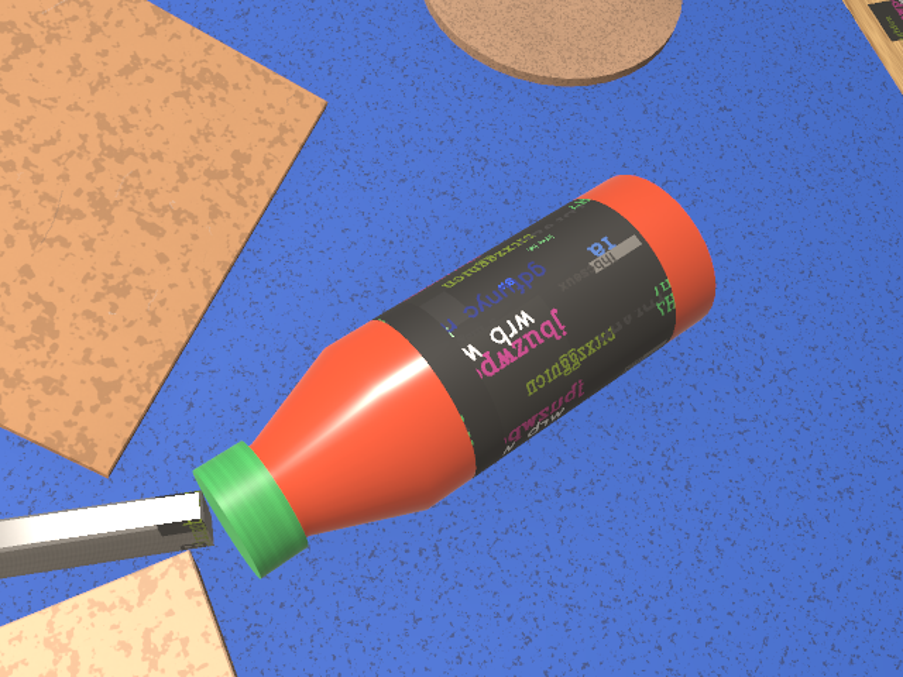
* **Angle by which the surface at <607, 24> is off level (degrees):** 0
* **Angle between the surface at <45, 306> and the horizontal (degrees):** 13
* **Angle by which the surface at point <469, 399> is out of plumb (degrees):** 60
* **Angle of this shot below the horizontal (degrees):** 63
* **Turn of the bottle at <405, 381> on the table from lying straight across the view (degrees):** 37
